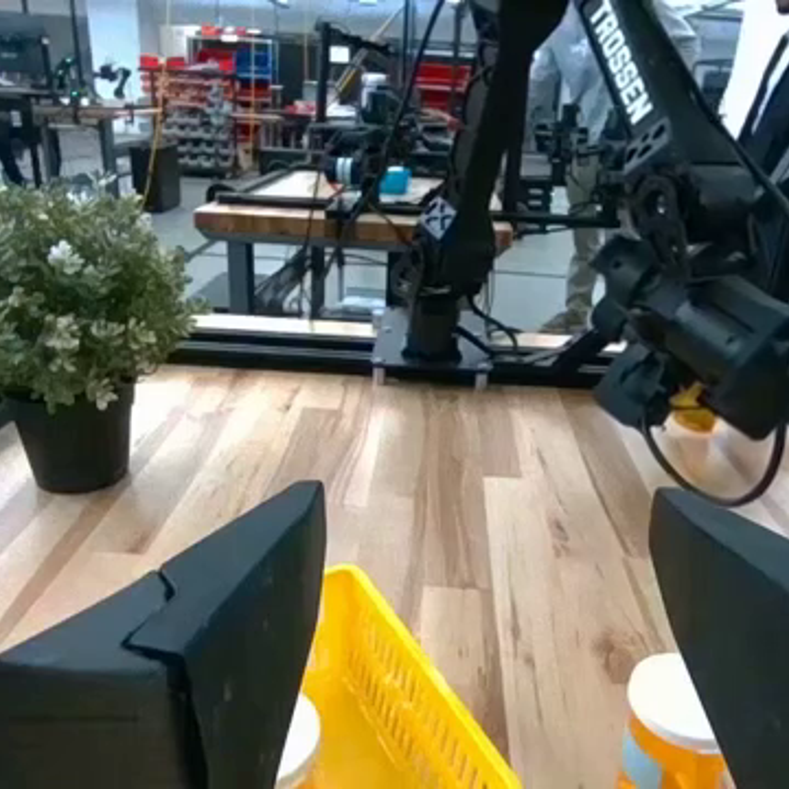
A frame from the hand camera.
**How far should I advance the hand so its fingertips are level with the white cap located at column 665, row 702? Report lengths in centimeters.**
Approx. 12.2 cm.

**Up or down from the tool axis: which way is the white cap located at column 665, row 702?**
In the gripper frame, the vertical direction toward the white cap located at column 665, row 702 is down.

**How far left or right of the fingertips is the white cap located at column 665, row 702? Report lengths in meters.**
For the white cap located at column 665, row 702: 0.079 m right.

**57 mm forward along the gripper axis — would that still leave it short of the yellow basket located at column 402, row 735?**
Yes

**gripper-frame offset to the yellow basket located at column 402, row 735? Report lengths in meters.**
In the tool frame, the offset from the fingertips to the yellow basket located at column 402, row 735 is 0.025 m left, 0.186 m down and 0.142 m forward.

